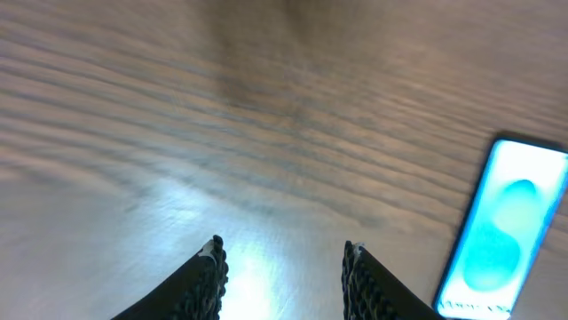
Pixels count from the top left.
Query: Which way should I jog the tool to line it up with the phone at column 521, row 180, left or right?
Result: right
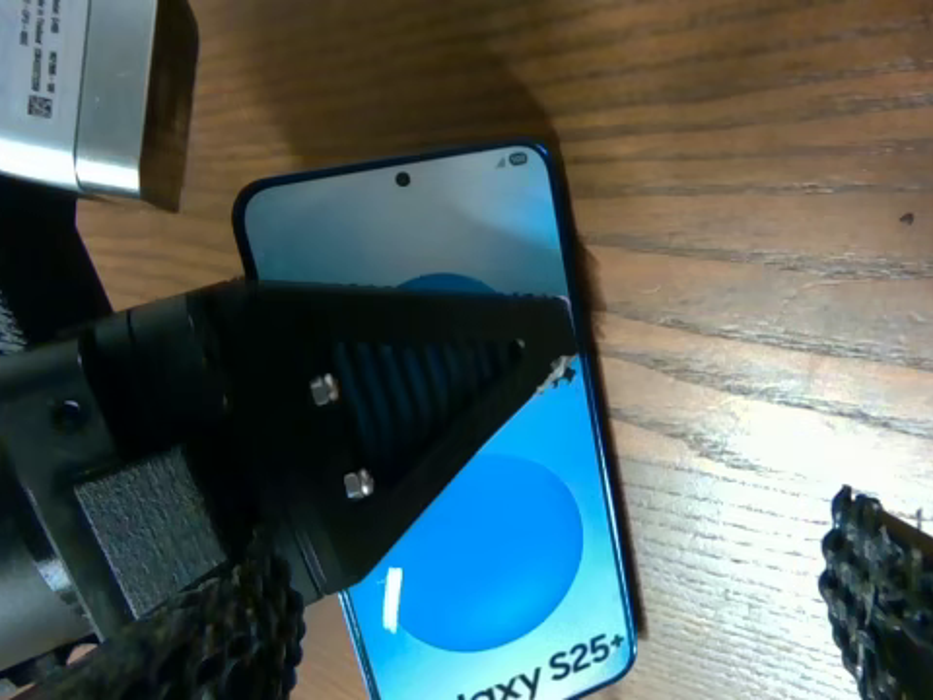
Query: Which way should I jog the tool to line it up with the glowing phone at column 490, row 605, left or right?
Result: left
